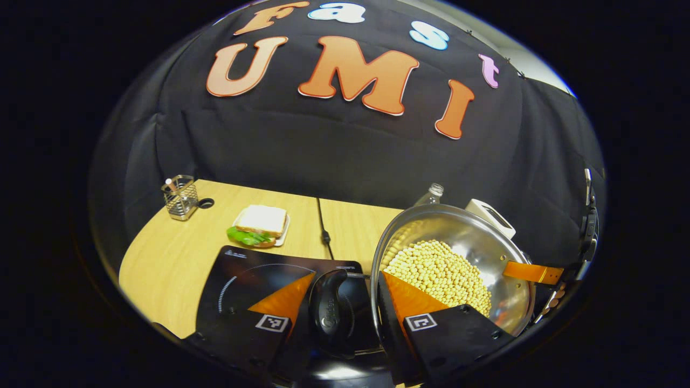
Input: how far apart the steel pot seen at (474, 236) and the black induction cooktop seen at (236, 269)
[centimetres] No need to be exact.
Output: About 40 centimetres.
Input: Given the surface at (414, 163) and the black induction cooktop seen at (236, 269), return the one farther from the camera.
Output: The surface at (414, 163).
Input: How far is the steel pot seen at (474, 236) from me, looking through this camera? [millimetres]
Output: About 224 millimetres.
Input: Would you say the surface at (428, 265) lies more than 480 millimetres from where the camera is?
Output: No.
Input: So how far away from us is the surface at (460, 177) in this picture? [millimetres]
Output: About 708 millimetres.
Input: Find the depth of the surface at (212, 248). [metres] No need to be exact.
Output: About 0.28 metres.
